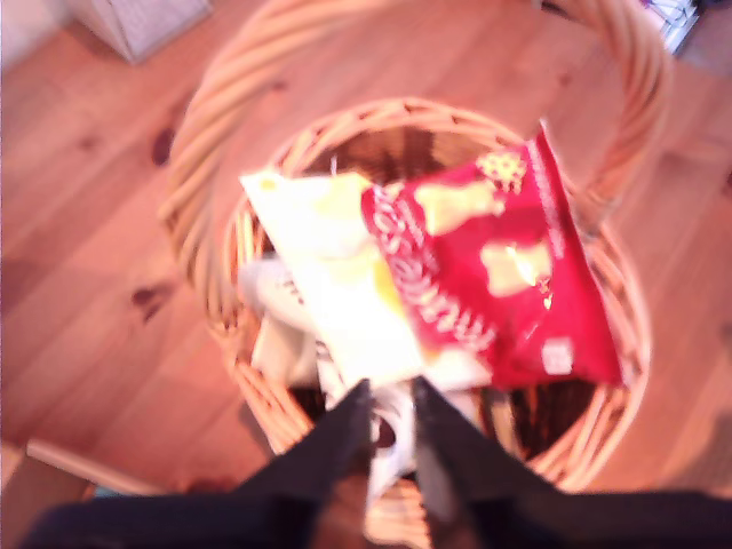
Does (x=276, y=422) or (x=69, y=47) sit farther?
(x=69, y=47)

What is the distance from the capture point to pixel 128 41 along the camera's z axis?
48.6cm

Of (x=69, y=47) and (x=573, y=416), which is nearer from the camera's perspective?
(x=573, y=416)

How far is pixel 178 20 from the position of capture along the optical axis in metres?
0.508

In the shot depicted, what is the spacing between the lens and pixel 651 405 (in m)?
0.316

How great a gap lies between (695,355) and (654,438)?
0.204 feet

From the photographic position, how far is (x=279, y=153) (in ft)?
0.918

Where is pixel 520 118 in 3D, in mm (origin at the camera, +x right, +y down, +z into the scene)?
(119, -132, 421)

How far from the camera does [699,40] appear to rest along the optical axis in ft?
1.442

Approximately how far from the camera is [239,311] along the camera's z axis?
0.777 ft

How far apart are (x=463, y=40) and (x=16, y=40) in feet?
1.453

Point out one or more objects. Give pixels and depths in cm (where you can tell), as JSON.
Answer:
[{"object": "red bag", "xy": [492, 276], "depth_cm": 22.0}, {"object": "basket", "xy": [230, 287]}, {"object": "pale bag", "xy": [333, 276], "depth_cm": 20.3}]

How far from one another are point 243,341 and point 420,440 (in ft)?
0.457

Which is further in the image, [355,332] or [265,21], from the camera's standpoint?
[355,332]

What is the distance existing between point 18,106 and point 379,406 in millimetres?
512

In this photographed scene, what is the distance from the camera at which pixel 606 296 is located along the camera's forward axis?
0.747ft

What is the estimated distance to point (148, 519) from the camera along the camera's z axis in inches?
2.17

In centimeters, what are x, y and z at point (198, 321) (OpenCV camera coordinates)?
(-12.6, 3.0, 37.3)
